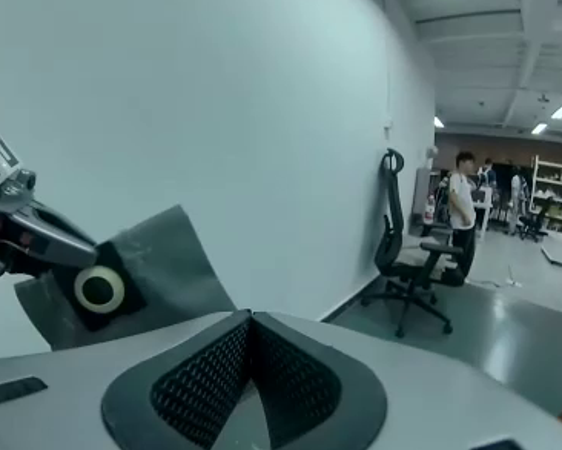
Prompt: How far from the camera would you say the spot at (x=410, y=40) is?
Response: Maybe 168.5 centimeters.

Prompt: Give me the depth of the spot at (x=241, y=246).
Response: Estimated at 83.9 centimeters.

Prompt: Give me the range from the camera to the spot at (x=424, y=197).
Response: Depth: 236.8 centimeters.

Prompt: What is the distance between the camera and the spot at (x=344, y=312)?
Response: I'd estimate 167.1 centimeters.

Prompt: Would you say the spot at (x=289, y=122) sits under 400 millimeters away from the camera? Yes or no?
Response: no

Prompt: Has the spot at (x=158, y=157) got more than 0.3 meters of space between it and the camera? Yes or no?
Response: yes

